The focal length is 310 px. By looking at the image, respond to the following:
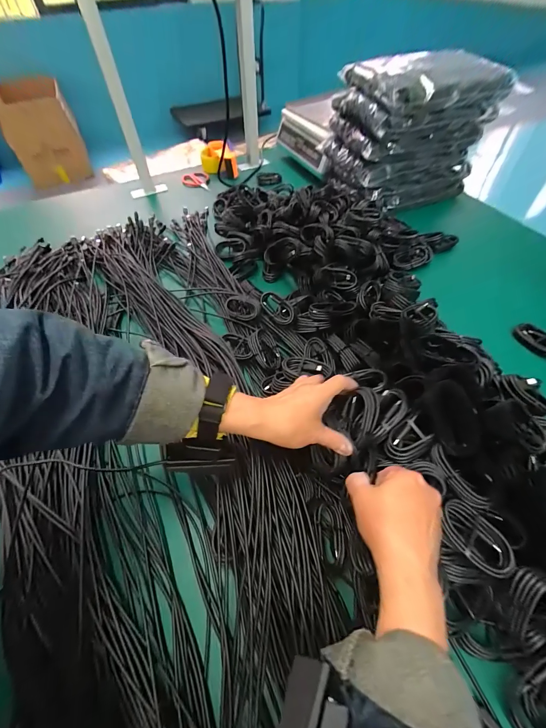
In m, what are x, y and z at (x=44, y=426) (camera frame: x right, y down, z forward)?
(-0.179, 0.049, 0.242)

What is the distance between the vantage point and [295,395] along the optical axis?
331mm

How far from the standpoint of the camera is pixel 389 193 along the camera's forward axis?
760 millimetres

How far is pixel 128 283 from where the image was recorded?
1.989ft

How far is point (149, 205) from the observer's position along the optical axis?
0.93m

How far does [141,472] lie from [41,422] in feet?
0.66

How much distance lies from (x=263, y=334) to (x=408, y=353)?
22.4cm

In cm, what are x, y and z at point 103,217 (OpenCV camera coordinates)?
(-54.8, -47.3, 99.6)

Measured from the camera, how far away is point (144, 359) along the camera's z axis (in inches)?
10.85

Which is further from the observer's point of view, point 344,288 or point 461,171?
point 461,171

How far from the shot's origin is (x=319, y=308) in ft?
1.63

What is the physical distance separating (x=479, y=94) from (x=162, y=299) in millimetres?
770

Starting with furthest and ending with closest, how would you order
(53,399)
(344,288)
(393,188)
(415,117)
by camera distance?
(393,188) > (415,117) > (344,288) > (53,399)

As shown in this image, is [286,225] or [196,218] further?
[196,218]

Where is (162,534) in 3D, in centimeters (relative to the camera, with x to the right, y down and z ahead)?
(-13.8, 21.5, 38.7)

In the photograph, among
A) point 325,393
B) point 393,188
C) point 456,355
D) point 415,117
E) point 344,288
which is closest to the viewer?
point 325,393

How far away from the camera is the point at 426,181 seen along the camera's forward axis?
30.67 inches

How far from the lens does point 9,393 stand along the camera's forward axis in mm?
221

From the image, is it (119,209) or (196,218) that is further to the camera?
(119,209)

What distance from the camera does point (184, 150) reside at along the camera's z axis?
5.631 ft

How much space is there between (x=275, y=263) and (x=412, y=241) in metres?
0.29

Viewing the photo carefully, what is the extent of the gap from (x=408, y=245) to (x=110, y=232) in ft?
2.21

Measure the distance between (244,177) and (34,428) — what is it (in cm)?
97.3
